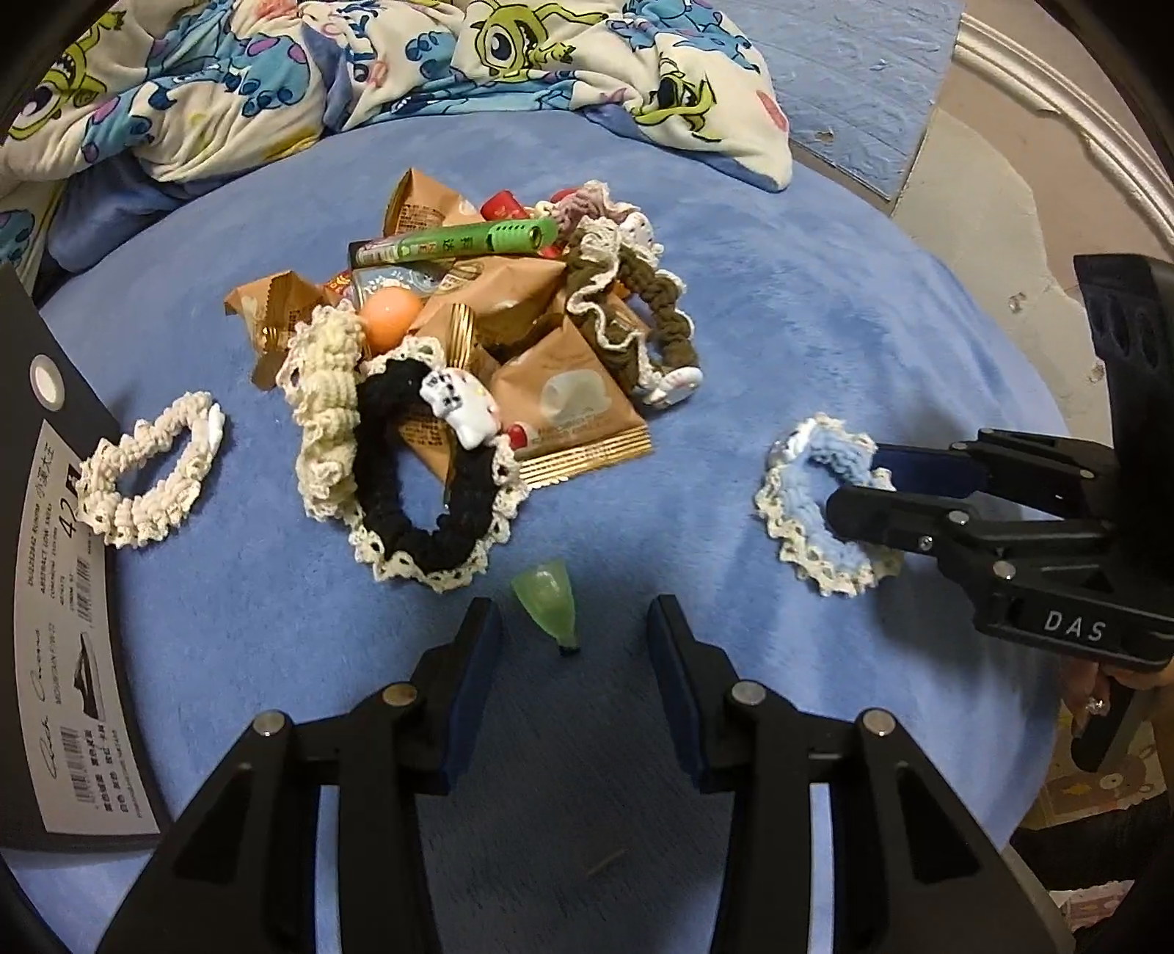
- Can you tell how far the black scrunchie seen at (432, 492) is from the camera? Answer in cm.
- It's about 14.1 cm away.
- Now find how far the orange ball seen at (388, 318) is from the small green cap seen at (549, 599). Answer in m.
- Roughly 0.102 m.
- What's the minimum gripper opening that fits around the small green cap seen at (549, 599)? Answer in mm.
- Something like 13 mm.
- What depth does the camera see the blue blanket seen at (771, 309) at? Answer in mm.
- I'd estimate 195 mm.
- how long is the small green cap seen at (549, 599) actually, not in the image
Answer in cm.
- About 2.4 cm, I think.
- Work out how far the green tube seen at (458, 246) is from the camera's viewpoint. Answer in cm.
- It's 13.9 cm away.
